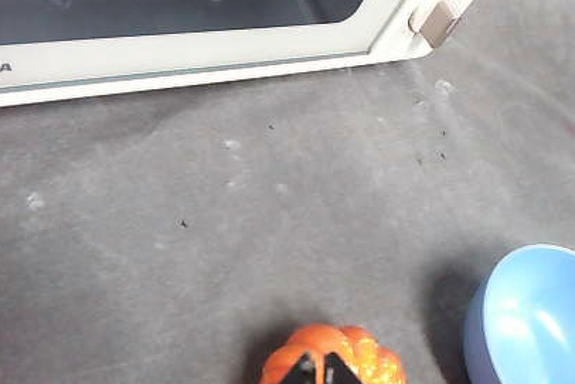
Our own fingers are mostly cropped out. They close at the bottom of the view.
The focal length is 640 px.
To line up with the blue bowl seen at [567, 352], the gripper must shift right.
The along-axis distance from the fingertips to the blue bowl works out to 279 mm.
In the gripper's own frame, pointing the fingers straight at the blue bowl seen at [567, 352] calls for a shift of 168 mm right and 170 mm down.
